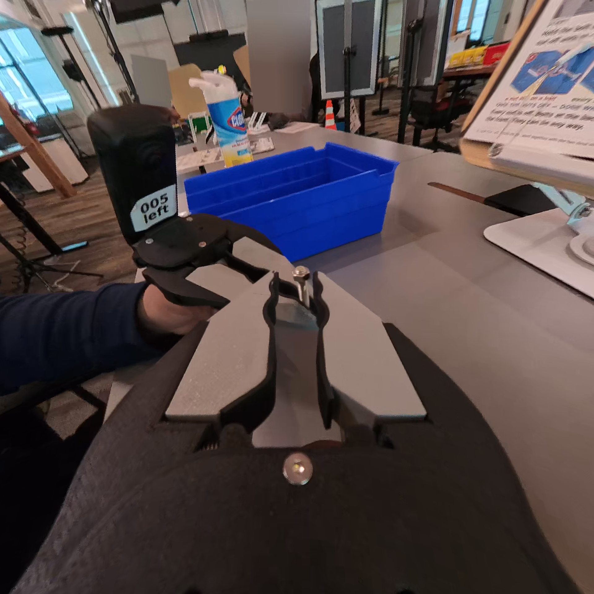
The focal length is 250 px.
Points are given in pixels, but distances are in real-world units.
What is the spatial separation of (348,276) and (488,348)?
0.548 ft

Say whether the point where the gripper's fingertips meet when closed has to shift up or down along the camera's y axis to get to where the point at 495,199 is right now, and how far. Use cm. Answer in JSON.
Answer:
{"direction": "up", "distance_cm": 15.0}

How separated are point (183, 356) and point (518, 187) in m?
0.603

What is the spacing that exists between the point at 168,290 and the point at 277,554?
15.9cm

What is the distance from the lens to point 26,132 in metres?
3.523

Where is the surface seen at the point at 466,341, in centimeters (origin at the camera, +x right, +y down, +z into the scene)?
(16.0, 4.2, 23.5)

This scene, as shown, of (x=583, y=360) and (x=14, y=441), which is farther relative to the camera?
(x=14, y=441)

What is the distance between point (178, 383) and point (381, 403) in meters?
0.057

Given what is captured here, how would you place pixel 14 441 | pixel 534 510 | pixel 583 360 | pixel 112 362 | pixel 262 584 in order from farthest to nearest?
pixel 14 441 → pixel 112 362 → pixel 583 360 → pixel 534 510 → pixel 262 584

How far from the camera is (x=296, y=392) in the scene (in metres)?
0.223

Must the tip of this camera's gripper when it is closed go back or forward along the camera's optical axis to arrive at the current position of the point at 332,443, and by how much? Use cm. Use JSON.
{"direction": "forward", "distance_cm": 3.5}

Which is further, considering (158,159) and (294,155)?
(294,155)

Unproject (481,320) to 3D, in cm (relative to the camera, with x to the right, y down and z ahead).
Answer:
(18.5, 2.3, 24.9)

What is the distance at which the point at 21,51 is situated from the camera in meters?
4.621

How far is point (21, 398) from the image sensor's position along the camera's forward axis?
34.0 cm

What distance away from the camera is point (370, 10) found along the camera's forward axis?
928 mm

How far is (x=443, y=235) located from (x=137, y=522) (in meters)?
0.429

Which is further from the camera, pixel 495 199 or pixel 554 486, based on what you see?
pixel 495 199

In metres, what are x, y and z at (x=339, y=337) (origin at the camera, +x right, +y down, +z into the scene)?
(0.015, 0.014, 0.089)

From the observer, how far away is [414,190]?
0.502 m

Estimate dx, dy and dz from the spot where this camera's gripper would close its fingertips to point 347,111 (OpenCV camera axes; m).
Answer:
(0.230, -0.830, 0.979)

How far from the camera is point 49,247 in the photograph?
2358 millimetres

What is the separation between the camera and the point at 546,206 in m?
0.385

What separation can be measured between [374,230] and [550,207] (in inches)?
10.57

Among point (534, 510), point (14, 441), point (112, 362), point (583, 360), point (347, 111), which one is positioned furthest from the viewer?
point (347, 111)

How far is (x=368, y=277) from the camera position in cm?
32.5

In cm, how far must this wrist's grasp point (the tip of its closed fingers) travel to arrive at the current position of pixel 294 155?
40.7
